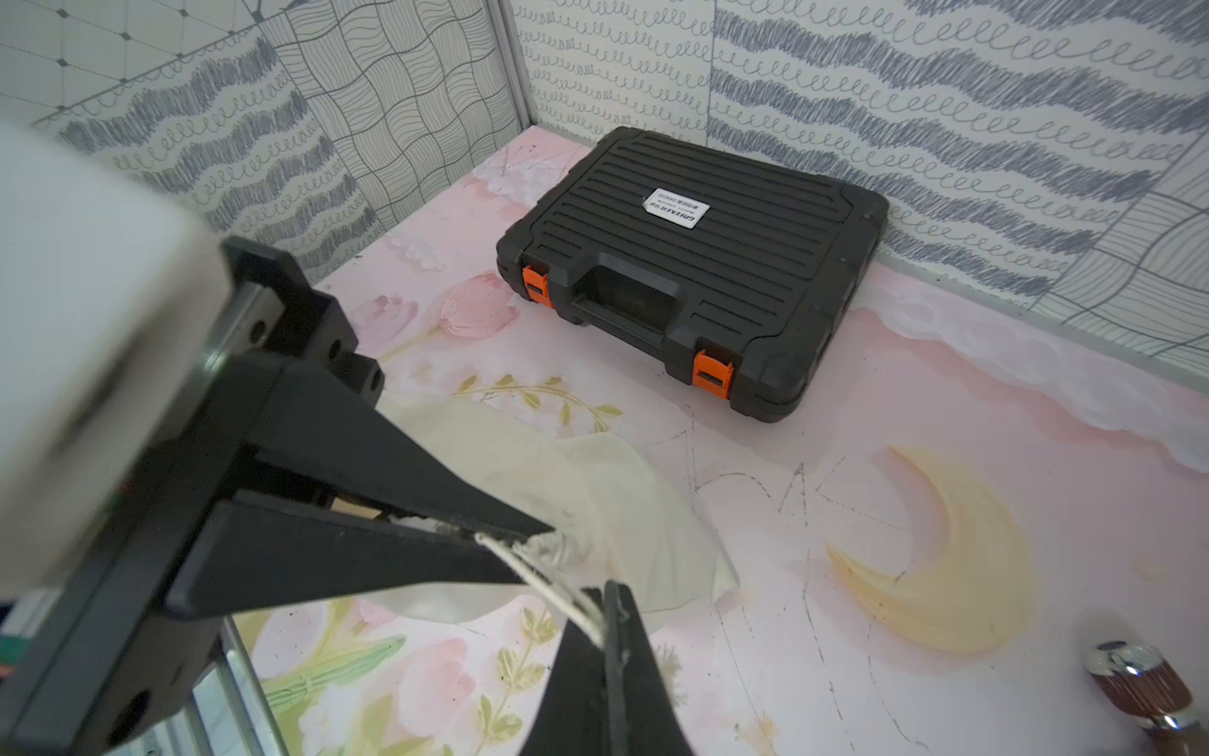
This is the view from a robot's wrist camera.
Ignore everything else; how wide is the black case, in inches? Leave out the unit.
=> 14.0
